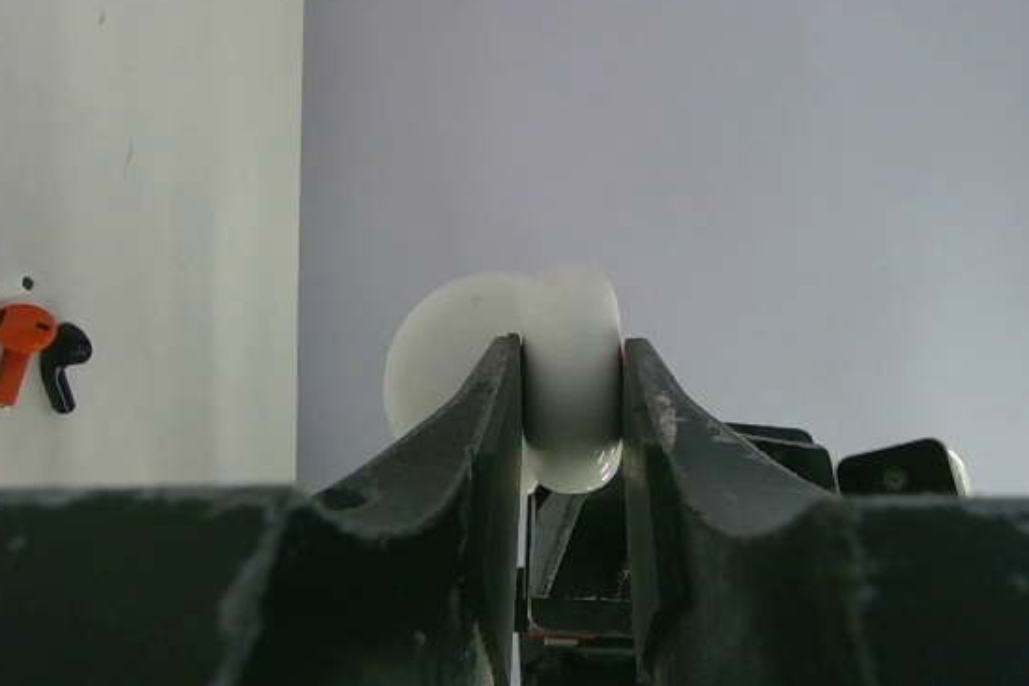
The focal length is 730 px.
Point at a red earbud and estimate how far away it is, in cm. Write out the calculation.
Location: (21, 326)
Opposite edges: (21, 386), (23, 304)
Size in pixels = sqrt((23 - 21)^2 + (386 - 304)^2) = 82 px
Actual size: about 2.6 cm
Depth = focal length * actual size / size in pixels = 730 * 2.6 / 82 = 23.1 cm
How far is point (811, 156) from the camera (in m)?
0.816
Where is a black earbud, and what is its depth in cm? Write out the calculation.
Location: (72, 348)
Opposite edges: (50, 405), (75, 326)
Size in pixels = sqrt((75 - 50)^2 + (405 - 326)^2) = 83 px
Actual size: about 2.8 cm
Depth = focal length * actual size / size in pixels = 730 * 2.8 / 83 = 24.6 cm
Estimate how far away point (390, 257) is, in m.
0.748
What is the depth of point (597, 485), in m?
0.145
